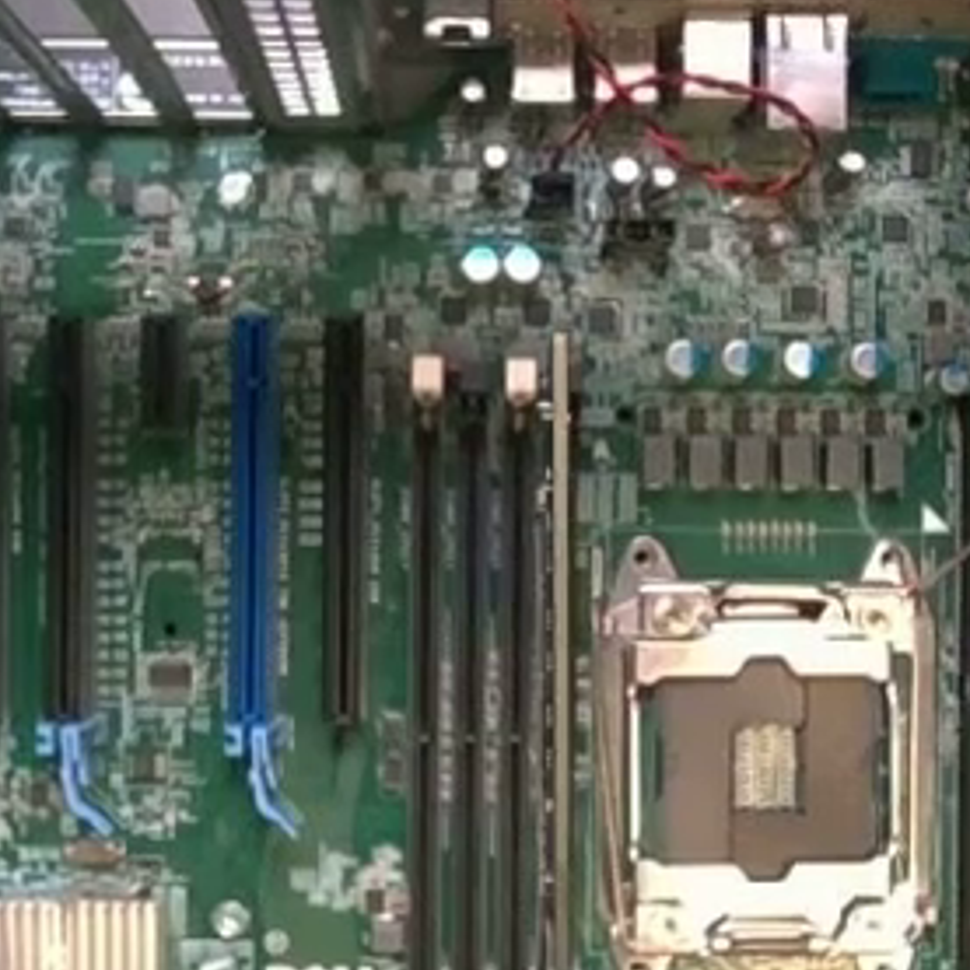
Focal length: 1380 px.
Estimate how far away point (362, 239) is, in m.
0.315
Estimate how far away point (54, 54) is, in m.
0.266
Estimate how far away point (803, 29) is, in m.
0.285
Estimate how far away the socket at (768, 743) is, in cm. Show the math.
Real span ≈ 8.3 cm
Edges: (768, 583), (768, 950)
Apparent span = 950 − 583 = 367 px
Distance = focal length × real span ÷ apparent span = 1380 × 8.3 ÷ 367 = 31.2 cm
